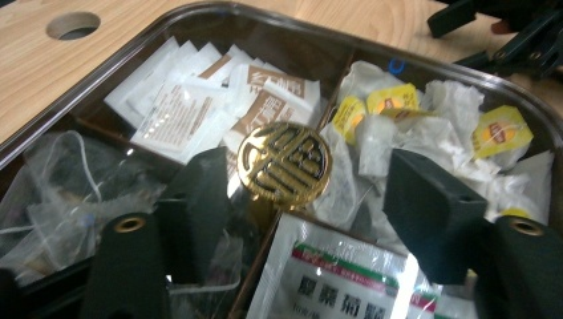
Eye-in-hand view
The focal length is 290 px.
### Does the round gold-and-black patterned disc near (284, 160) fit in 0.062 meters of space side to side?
yes

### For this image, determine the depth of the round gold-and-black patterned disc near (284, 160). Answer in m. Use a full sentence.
The estimated depth of the round gold-and-black patterned disc near (284, 160) from the camera is 0.10 meters.

